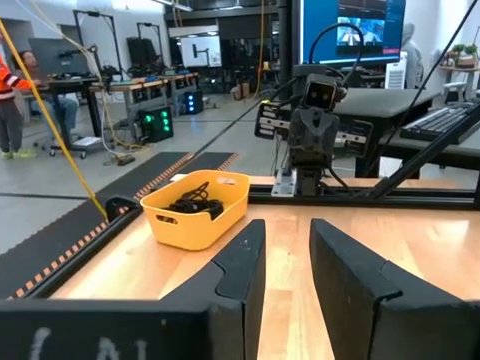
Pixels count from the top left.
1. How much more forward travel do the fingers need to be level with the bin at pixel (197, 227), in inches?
Approximately 14.9 inches
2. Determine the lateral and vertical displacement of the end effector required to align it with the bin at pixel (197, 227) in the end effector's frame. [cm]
11.0 centimeters to the left, then 19.5 centimeters down
